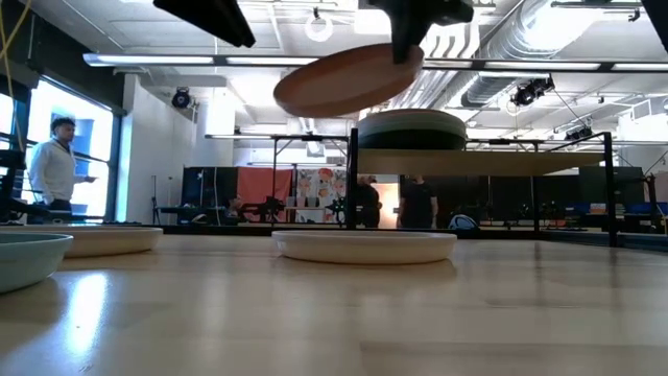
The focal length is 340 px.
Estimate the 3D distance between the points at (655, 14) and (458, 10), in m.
0.222
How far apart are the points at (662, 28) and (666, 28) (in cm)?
0.5
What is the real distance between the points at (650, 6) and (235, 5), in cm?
48.1
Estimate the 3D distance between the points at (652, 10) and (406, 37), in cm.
28.8
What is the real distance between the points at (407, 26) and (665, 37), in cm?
30.0
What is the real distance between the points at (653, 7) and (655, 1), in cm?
0.7
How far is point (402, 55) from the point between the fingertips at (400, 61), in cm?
1.0
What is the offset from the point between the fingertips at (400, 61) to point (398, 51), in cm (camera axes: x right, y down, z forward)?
-0.4, -1.0, -0.6
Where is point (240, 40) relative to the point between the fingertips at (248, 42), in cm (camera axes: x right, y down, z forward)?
-0.4, 0.5, -1.5
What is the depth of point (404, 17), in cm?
43.2
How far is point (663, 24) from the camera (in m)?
0.397
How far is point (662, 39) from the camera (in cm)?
40.4
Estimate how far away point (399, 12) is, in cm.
43.9
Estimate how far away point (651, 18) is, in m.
0.407
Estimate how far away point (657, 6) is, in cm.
39.7
